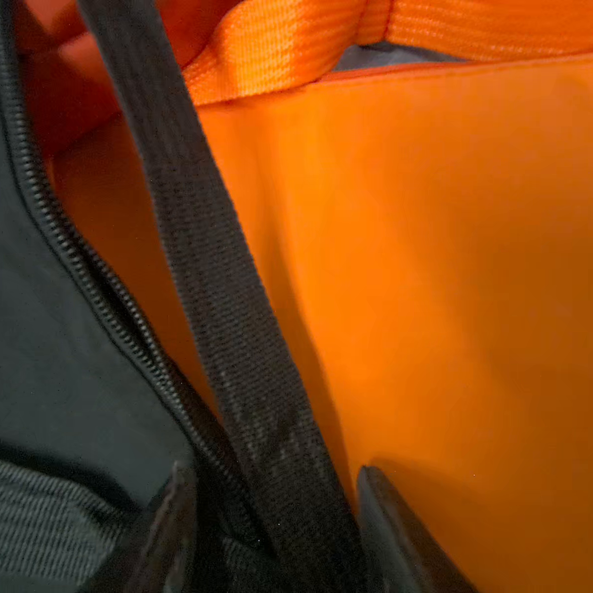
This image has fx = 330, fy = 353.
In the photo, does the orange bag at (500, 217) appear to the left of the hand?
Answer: nope
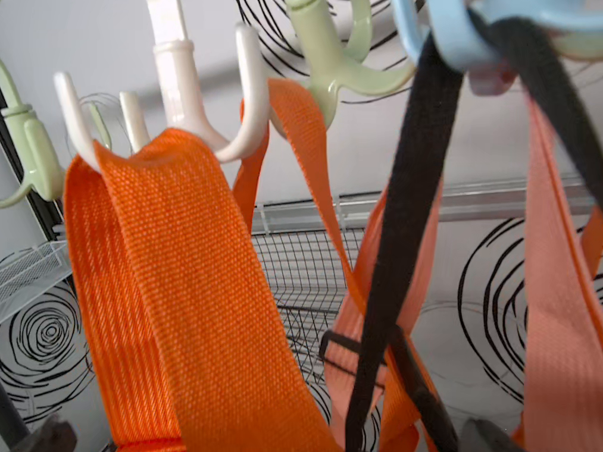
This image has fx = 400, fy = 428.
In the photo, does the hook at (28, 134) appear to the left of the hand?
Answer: yep
